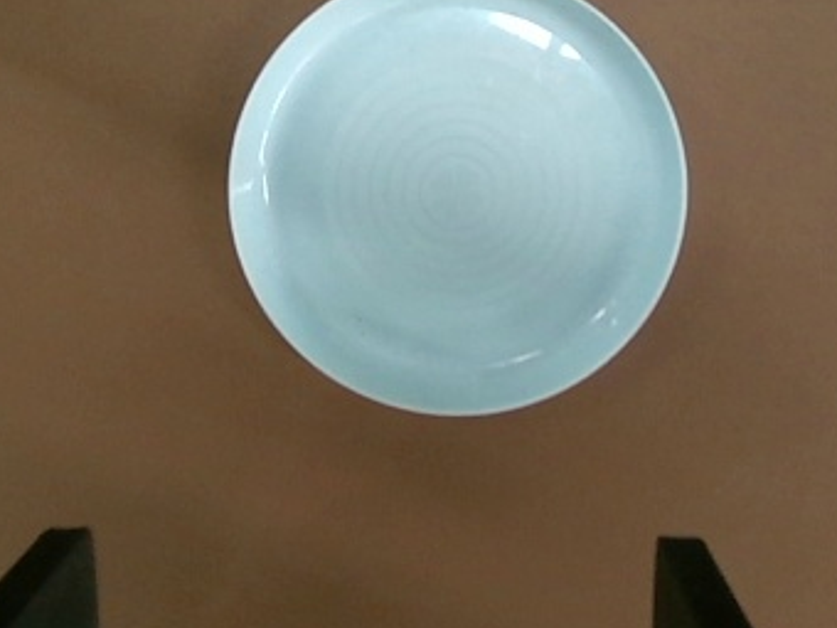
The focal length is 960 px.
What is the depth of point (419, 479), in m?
0.43
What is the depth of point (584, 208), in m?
0.39
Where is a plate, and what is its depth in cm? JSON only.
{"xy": [459, 161], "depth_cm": 39.3}
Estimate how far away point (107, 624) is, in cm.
44.5
